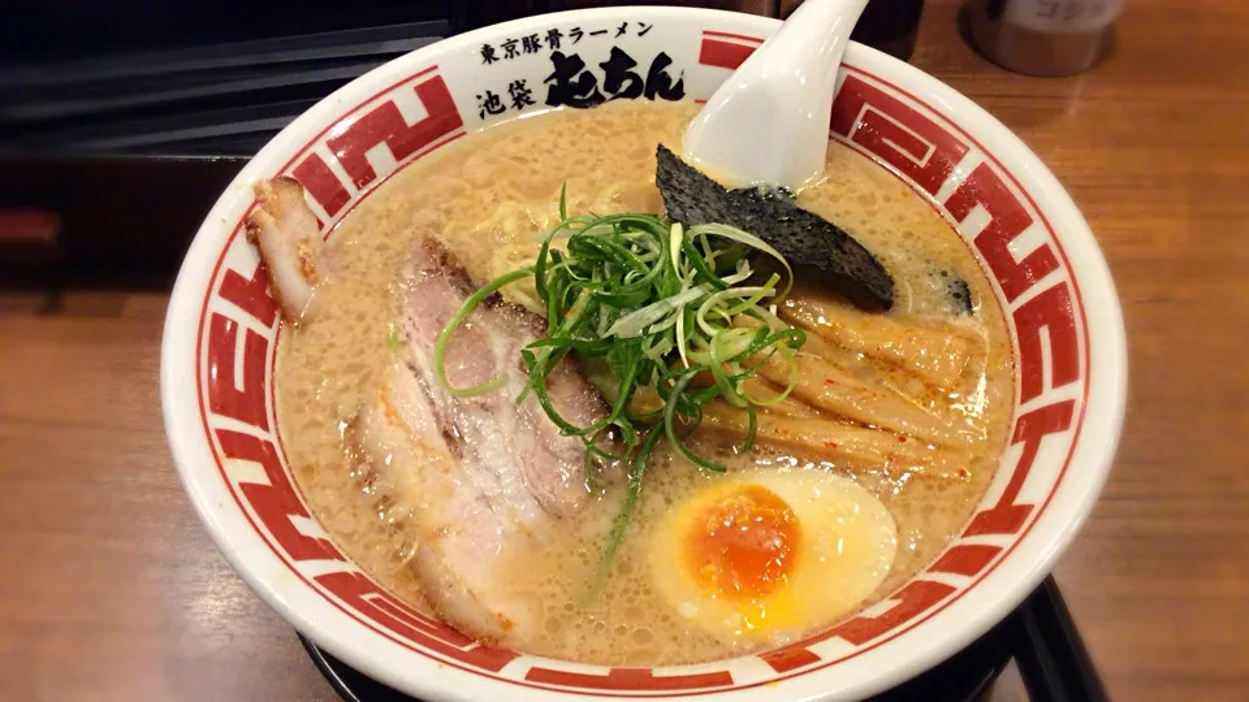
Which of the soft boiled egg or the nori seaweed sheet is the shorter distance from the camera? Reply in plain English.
Of the soft boiled egg and the nori seaweed sheet, the lower depth value goes to the soft boiled egg.
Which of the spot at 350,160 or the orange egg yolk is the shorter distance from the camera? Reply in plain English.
Of the spot at 350,160 and the orange egg yolk, the lower depth value goes to the orange egg yolk.
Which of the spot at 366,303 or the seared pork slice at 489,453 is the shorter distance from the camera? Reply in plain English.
Of the spot at 366,303 and the seared pork slice at 489,453, the lower depth value goes to the seared pork slice at 489,453.
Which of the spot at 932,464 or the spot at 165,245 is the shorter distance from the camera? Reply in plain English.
Of the spot at 932,464 and the spot at 165,245, the lower depth value goes to the spot at 932,464.
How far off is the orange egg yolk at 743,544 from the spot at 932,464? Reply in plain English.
Going straight from the spot at 932,464 to the orange egg yolk at 743,544 covers 0.047m.
